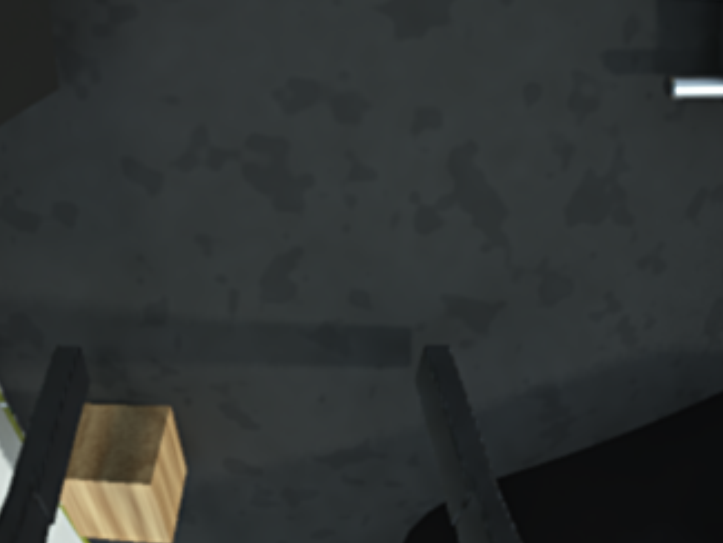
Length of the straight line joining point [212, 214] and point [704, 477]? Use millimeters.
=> 139
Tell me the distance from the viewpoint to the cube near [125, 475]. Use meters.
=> 0.106
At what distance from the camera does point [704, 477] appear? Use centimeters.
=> 12.5
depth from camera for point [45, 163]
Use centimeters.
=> 9.2
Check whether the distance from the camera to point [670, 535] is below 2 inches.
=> nope
